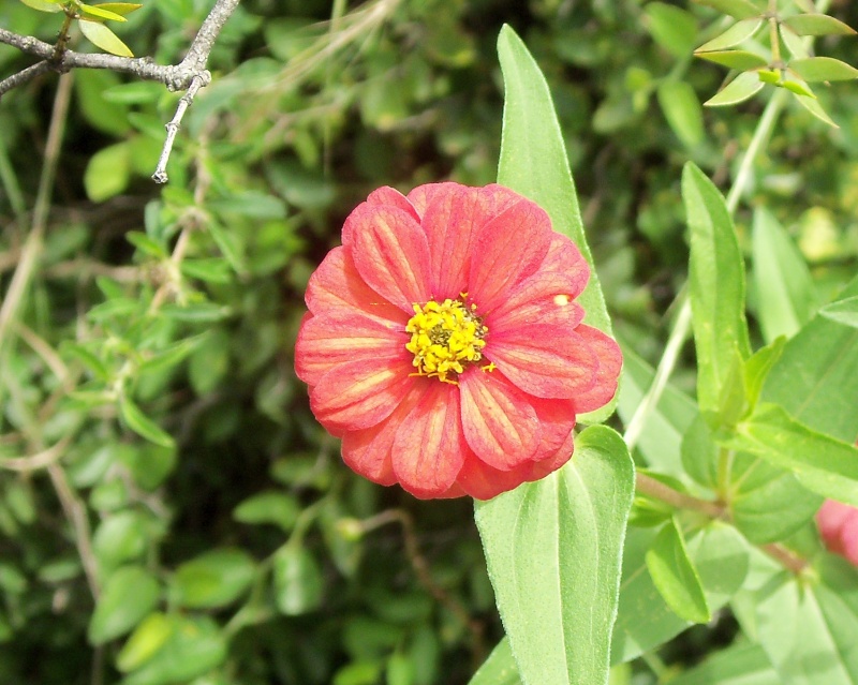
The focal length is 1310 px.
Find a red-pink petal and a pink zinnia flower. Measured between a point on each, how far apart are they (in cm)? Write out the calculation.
Red-pink petal: at (430, 442), depth ≈ 19.7 cm
Pink zinnia flower: at (453, 341), depth ≈ 20.6 cm
Gap in the image plane ≈ 1.6 cm
Depth gap = 20.6 - 19.7 = 0.9 cm
Distance = √(gap in the image plane² + depth gap²) = √(1.6² + 0.9²) = 1.8 cm
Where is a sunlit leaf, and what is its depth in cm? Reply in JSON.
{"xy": [543, 164], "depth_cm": 22.5}
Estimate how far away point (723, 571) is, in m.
0.252
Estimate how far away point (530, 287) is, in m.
0.200
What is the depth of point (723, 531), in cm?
25.5
